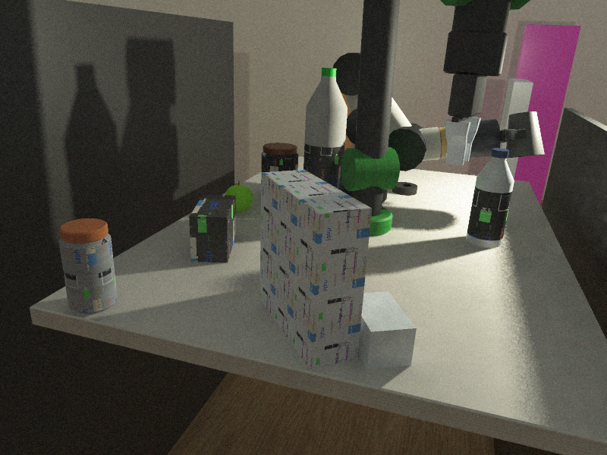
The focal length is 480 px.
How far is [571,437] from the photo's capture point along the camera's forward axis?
48.4 cm

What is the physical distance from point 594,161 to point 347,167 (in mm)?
520

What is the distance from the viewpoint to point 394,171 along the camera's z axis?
94.0 centimetres

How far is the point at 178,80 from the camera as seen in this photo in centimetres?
131.0

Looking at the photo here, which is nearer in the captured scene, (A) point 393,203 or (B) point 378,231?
(B) point 378,231

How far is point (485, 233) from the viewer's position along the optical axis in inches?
36.53

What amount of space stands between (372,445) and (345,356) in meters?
1.221

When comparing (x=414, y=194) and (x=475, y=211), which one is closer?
(x=475, y=211)

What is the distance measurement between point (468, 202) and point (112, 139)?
0.866 metres

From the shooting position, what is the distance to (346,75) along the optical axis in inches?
42.46

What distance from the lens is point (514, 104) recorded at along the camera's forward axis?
8.654 ft

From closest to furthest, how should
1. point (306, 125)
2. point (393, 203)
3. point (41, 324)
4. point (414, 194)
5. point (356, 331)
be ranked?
point (356, 331)
point (41, 324)
point (306, 125)
point (393, 203)
point (414, 194)

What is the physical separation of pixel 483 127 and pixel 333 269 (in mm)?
664

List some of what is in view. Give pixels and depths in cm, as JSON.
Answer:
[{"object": "cup", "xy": [532, 135], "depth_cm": 101.5}, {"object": "bottle", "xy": [325, 130], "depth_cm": 99.5}, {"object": "block", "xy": [385, 333], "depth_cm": 55.2}]

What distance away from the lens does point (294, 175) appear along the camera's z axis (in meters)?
0.632

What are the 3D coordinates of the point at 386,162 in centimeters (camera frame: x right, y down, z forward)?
(16.1, -12.6, 93.6)

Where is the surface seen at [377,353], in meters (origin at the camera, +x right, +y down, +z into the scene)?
(0.086, 0.146, 0.560)

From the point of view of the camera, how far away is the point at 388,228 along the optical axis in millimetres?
982
